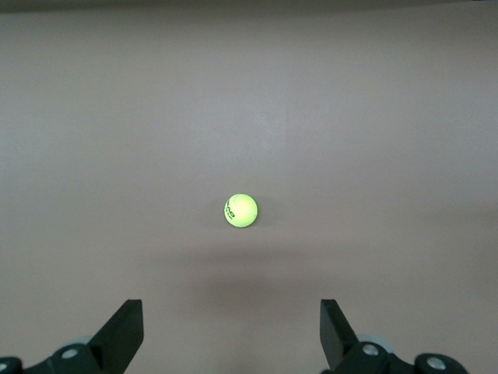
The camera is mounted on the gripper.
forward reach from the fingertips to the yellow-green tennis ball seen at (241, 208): 42cm.
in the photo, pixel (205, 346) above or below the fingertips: Below.
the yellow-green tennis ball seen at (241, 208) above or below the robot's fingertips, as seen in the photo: Above.
